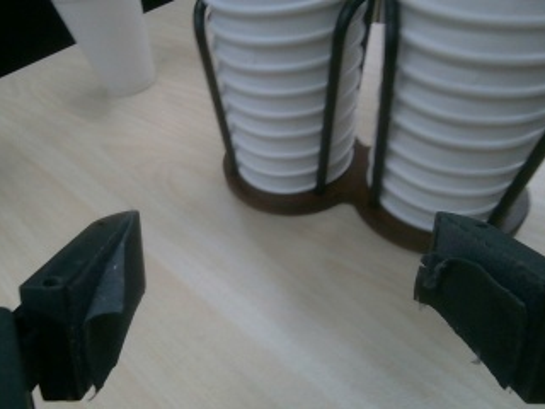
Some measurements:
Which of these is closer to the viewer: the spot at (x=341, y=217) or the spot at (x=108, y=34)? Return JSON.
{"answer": "spot at (x=341, y=217)"}

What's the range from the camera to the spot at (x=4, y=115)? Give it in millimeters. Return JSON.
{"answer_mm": 402}

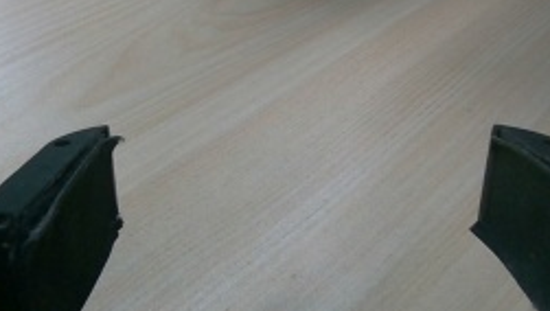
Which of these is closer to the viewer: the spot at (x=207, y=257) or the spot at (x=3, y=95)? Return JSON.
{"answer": "spot at (x=207, y=257)"}

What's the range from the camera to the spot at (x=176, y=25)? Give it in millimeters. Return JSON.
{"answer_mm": 227}

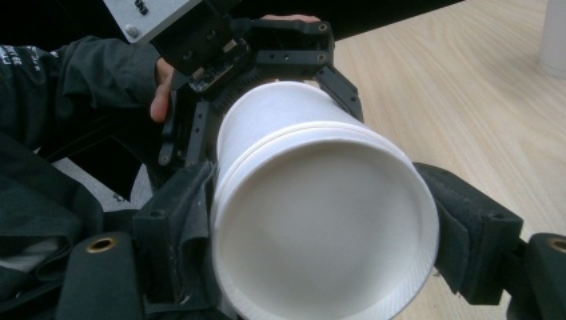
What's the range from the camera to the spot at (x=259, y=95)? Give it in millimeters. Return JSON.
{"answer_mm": 131}

